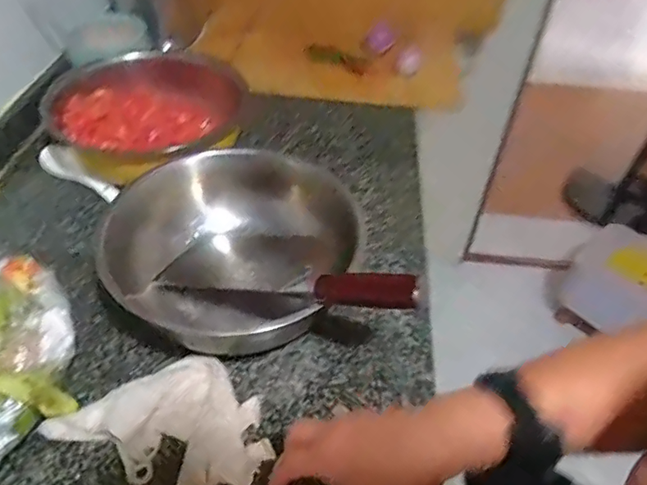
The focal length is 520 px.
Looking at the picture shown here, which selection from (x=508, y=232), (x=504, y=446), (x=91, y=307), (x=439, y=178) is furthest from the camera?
(x=508, y=232)

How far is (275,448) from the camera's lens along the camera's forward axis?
0.458 metres

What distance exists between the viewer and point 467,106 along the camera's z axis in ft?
4.292

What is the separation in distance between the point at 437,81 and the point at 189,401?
1.123 metres

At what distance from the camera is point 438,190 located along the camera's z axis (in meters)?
1.532

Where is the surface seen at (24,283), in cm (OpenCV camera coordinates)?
(-28.7, 3.9, 49.9)

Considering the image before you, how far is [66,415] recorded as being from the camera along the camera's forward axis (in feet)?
1.500

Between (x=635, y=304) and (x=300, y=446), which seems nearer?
(x=300, y=446)

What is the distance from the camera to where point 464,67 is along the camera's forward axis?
4.413 feet

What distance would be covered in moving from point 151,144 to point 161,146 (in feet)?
0.044

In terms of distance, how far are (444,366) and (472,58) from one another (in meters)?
0.955

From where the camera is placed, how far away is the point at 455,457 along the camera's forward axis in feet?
1.113

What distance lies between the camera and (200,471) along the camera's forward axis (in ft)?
1.448

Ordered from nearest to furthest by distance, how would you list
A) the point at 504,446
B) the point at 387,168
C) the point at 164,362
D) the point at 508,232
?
the point at 504,446 < the point at 164,362 < the point at 387,168 < the point at 508,232

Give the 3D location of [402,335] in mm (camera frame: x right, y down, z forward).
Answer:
(83, 98, 549)

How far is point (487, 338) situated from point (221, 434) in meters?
1.334

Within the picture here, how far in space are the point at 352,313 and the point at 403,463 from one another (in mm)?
221

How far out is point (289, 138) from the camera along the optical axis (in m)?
0.788

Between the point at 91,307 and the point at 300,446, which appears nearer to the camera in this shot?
the point at 300,446

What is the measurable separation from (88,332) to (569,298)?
1299 millimetres

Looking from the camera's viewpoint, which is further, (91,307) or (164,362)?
(91,307)

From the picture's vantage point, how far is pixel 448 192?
1518 millimetres

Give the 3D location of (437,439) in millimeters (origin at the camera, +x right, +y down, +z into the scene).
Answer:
(75, 130, 345)
